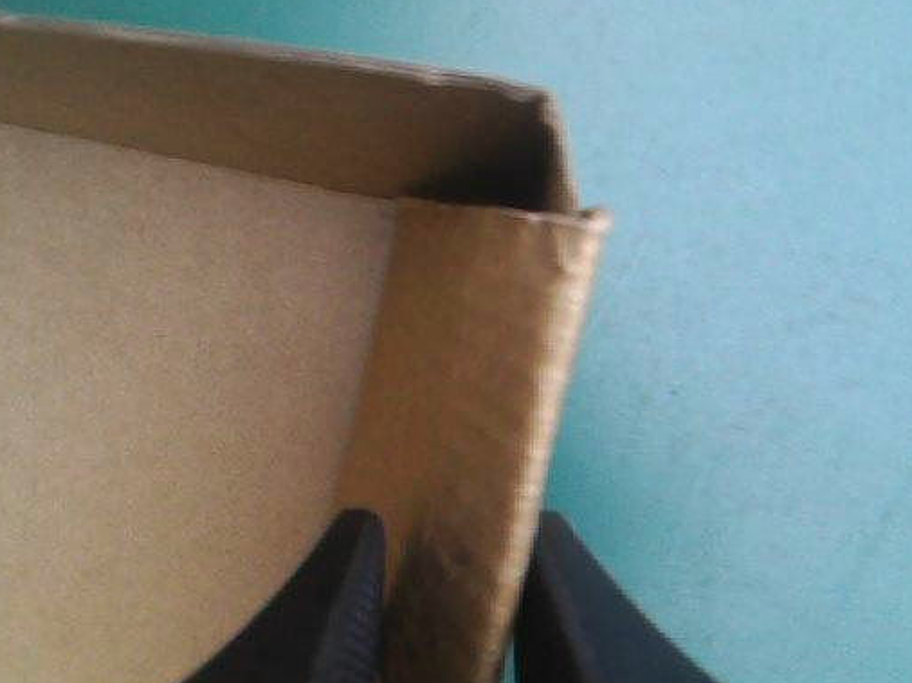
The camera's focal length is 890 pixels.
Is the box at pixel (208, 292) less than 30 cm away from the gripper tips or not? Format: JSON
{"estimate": true}
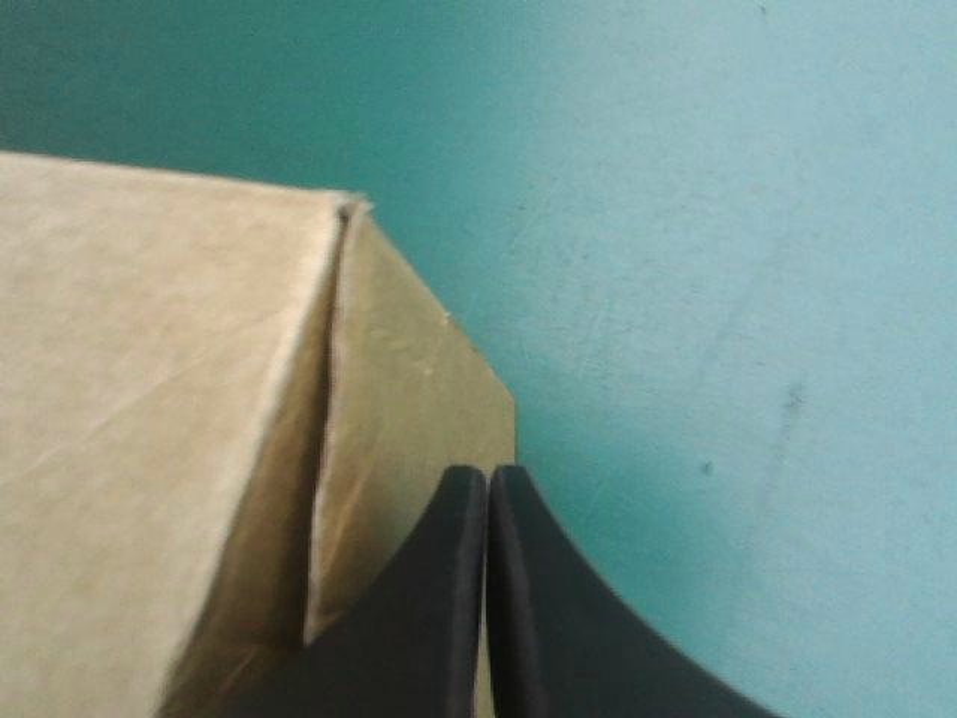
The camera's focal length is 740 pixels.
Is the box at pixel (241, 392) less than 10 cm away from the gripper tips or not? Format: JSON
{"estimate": true}
